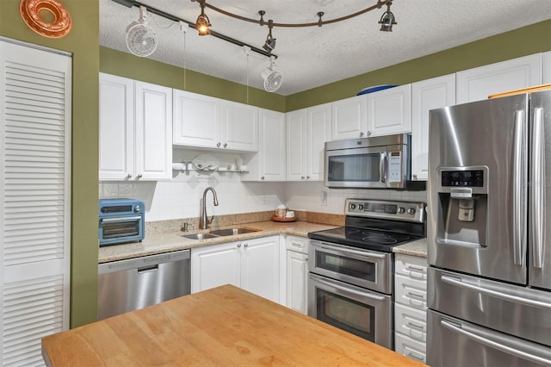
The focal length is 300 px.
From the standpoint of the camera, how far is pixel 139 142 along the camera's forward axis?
2.37 meters

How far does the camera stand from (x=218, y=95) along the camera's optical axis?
3164mm

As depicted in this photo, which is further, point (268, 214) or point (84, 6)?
point (268, 214)

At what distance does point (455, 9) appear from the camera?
1.90m

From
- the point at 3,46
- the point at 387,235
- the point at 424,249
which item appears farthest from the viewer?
the point at 387,235

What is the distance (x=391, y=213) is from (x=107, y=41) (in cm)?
279

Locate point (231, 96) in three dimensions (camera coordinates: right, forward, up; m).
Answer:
(-0.49, 3.28, 0.96)

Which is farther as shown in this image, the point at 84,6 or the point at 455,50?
the point at 455,50

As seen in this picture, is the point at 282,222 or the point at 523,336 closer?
the point at 523,336

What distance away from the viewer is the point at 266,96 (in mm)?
3648

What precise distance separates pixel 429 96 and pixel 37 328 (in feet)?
9.58

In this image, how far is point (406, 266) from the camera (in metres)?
2.10

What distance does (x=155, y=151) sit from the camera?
2.47 m

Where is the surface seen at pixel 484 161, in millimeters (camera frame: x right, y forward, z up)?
(1143, 1631, 120)

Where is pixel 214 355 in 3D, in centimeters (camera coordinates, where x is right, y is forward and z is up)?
(-18, 86, -50)

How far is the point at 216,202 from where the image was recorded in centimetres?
302

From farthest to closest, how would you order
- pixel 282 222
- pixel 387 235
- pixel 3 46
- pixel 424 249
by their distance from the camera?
pixel 282 222
pixel 387 235
pixel 424 249
pixel 3 46

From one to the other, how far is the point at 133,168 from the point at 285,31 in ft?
5.11

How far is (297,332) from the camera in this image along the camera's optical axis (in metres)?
1.00

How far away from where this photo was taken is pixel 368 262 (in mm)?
2275

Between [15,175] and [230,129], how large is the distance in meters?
1.82

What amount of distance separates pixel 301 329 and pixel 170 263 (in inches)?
58.6

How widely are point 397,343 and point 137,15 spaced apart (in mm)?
2881
